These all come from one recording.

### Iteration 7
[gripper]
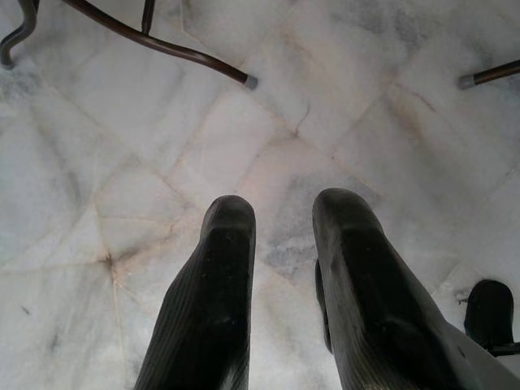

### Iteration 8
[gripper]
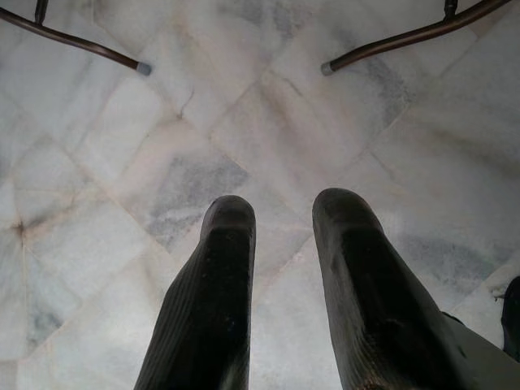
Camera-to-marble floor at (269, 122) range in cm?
70.6 centimetres
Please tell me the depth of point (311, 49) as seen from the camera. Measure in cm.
70.5 centimetres
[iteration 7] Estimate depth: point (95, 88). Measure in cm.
78.7 centimetres
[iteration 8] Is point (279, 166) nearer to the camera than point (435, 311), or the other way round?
point (435, 311)
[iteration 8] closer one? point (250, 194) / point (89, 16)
point (250, 194)
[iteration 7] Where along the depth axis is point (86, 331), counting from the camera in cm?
71.2 centimetres
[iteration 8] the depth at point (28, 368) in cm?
77.4 centimetres
